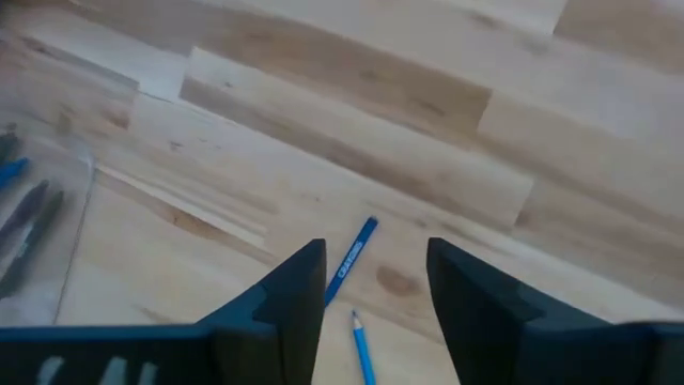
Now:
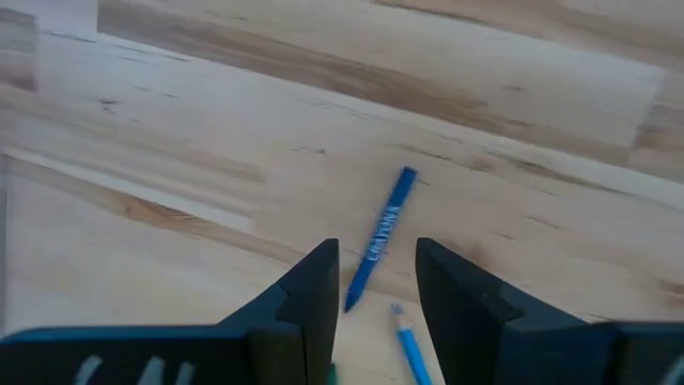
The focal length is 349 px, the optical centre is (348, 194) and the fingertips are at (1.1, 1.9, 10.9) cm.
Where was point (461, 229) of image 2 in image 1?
[402, 264]
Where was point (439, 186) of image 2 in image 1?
[391, 233]
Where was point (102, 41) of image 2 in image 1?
[180, 104]
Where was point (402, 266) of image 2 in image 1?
[360, 283]
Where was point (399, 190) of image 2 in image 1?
[364, 231]
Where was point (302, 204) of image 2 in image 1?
[299, 232]
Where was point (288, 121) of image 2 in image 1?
[298, 175]
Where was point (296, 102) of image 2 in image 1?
[306, 164]
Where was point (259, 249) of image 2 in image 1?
[266, 260]
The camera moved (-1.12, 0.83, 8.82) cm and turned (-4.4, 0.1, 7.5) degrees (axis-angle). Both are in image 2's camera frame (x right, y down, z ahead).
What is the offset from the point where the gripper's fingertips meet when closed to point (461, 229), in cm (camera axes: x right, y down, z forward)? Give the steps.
Same point in image 1: (402, 264)
Lens distortion: small
Corrected for the turn = (402, 264) rotated by (4.4, -0.1, -7.5) degrees = (408, 229)
Parallax in x = 408 - 461 = -53 px
Pixels from centre = 408 - 348 = 60 px
Depth = (focal length * move right - pixels from centre * move ahead) / parallax = (349 * (-1.12) - 60 * 8.82) / (-53) = (-390.88 - 529.2) / (-53) = -920.08 / (-53) = 17.4 cm
Right of the camera = (x - centre x) * depth / focal length = (461 - 348) * 17.4 / 349 = 5.6 cm
Down from the camera = (y - centre y) * depth / focal length = (229 - 194) * 17.4 / 349 = 1.7 cm
Offset = (right, down, depth) - fingertips = (5.6, 1.7, 17.4) - (1.1, 1.9, 10.9) = (4.5, -0.2, 6.5) cm
Would the fingertips close on that exact spot? no
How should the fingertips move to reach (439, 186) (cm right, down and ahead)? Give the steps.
Same point in image 1: (391, 233)
Lens distortion: small
Corrected for the turn = (391, 233) rotated by (4.4, -0.1, -7.5) degrees = (393, 200)
Parallax in x = 393 - 439 = -46 px
Pixels from centre = 393 - 348 = 45 px
Depth = (focal length * move right - pixels from centre * move ahead) / parallax = (349 * (-1.12) - 45 * 8.82) / (-46) = (-390.88 - 396.9) / (-46) = -787.78 / (-46) = 17.1 cm
Right of the camera = (x - centre x) * depth / focal length = (439 - 348) * 17.1 / 349 = 4.5 cm
Down from the camera = (y - centre y) * depth / focal length = (186 - 194) * 17.1 / 349 = -0.4 cm
Offset = (right, down, depth) - fingertips = (4.5, -0.4, 17.1) - (1.1, 1.9, 10.9) = (3.4, -2.3, 6.2) cm
Would the fingertips close on that exact spot? no
